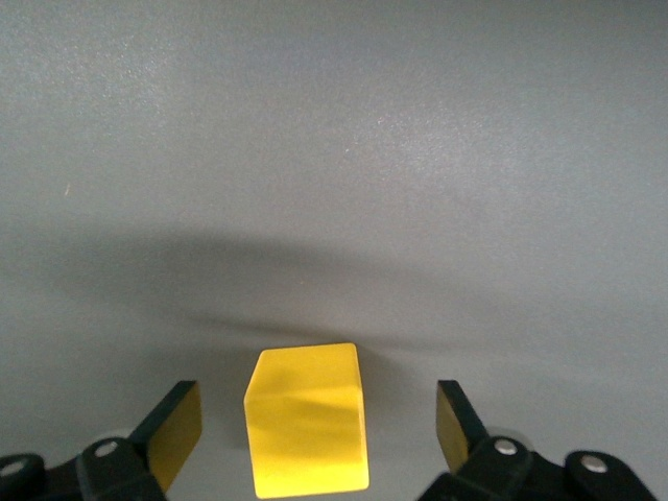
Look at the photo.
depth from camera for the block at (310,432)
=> 16.6cm
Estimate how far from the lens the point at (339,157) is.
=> 19.9cm
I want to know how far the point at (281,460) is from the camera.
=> 16.7cm
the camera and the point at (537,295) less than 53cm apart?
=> Yes
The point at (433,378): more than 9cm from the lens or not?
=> Yes
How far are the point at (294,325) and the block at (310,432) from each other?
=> 6.0cm
